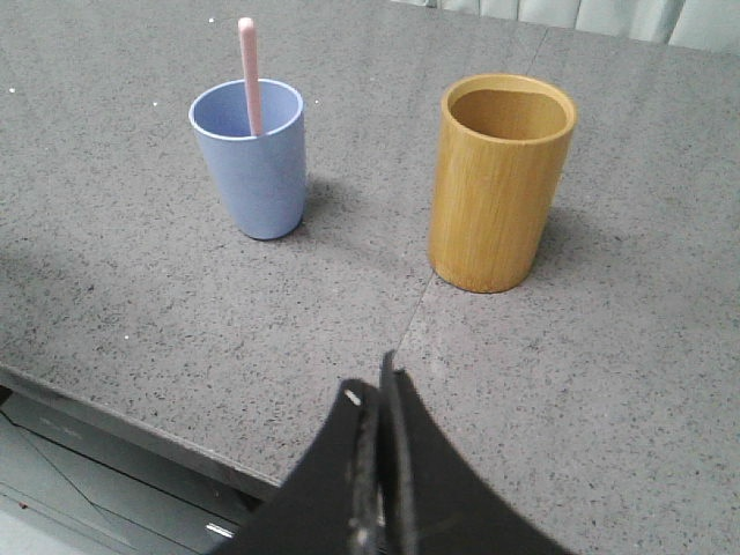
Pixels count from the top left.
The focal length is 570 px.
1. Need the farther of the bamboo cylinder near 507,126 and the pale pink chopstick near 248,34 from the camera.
the bamboo cylinder
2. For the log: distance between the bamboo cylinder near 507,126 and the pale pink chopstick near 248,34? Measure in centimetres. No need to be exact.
19 centimetres
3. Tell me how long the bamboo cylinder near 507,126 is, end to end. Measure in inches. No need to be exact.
6 inches
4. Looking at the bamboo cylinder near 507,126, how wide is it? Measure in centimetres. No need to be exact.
7 centimetres
